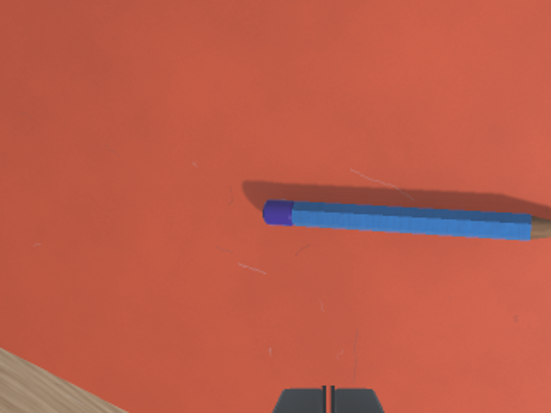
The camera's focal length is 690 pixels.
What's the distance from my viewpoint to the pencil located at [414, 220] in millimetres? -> 224
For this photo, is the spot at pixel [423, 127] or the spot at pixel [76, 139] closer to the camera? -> spot at pixel [423, 127]
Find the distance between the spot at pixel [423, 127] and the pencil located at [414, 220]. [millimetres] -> 31
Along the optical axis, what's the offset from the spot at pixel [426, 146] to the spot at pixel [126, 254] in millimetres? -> 49
